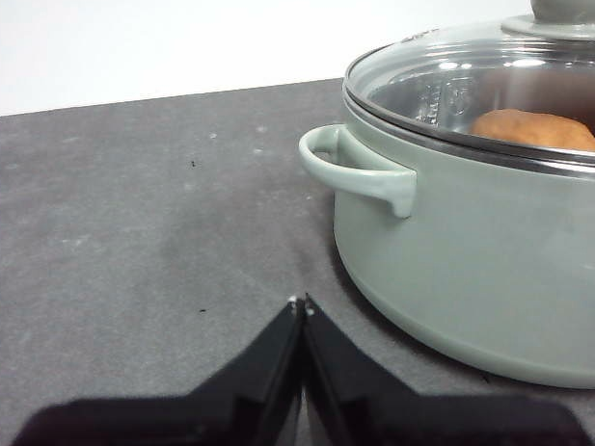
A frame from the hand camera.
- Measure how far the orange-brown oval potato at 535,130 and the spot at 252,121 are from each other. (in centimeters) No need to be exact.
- Approximately 40 cm.
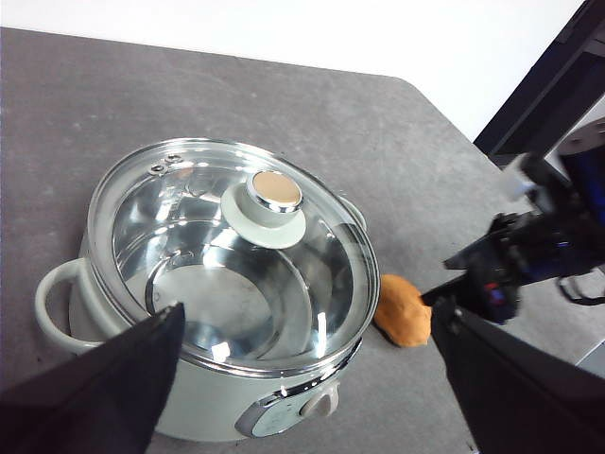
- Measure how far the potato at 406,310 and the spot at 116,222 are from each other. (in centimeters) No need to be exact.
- Approximately 32 cm.
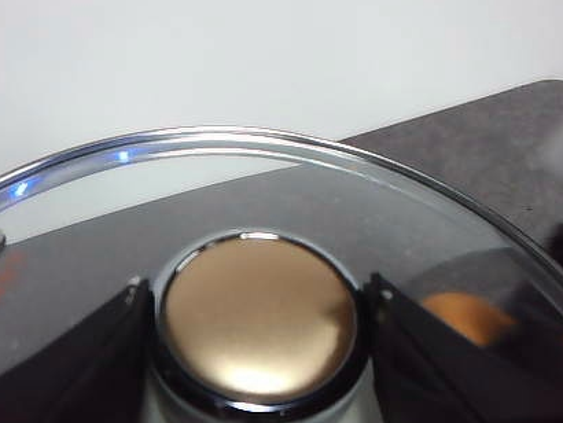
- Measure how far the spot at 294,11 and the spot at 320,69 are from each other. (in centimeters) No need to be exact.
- Approximately 10 cm.
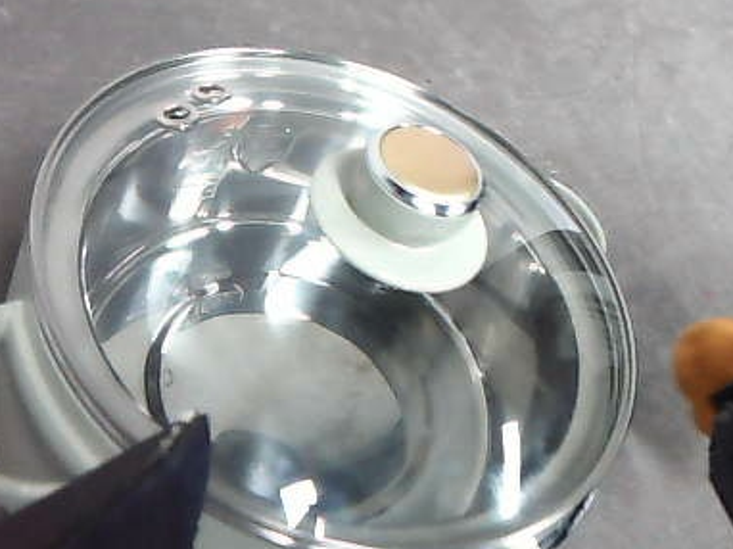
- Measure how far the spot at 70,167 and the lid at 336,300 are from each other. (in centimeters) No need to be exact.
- Approximately 16 cm.
